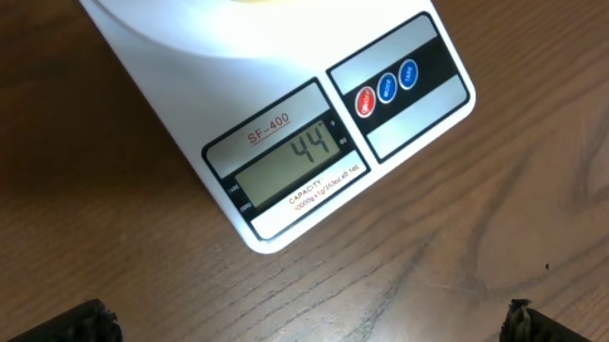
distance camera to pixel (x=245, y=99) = 7.5 in
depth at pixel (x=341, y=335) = 8.4 in
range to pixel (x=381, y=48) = 8.2 in
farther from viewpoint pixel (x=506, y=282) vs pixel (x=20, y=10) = pixel (x=506, y=282)
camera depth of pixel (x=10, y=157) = 7.5 in
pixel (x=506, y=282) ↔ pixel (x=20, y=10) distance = 11.6 in
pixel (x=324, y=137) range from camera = 7.9 in
